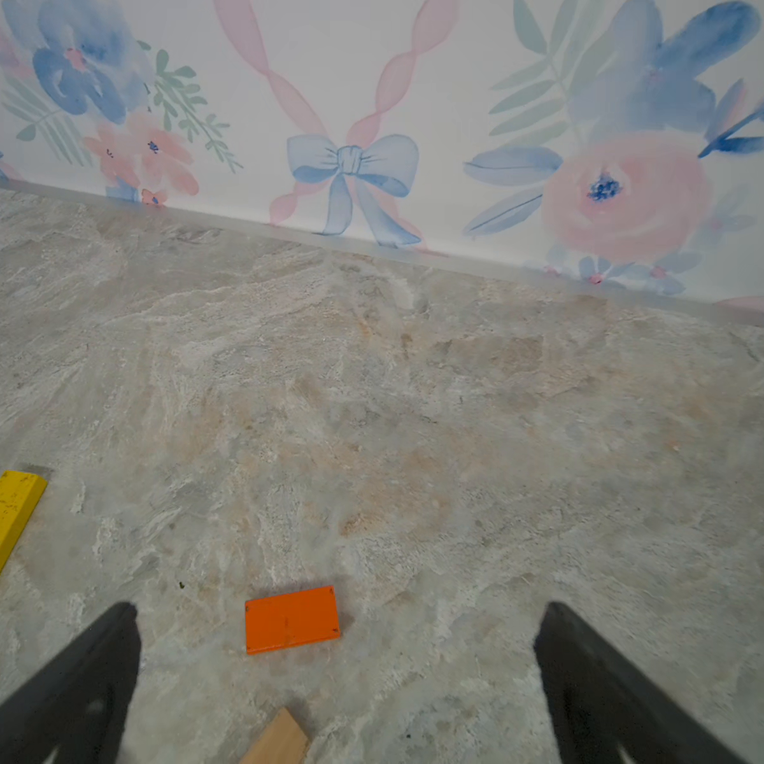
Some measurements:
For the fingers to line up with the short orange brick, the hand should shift 4 centimetres left.
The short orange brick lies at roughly 28 centimetres from the camera.
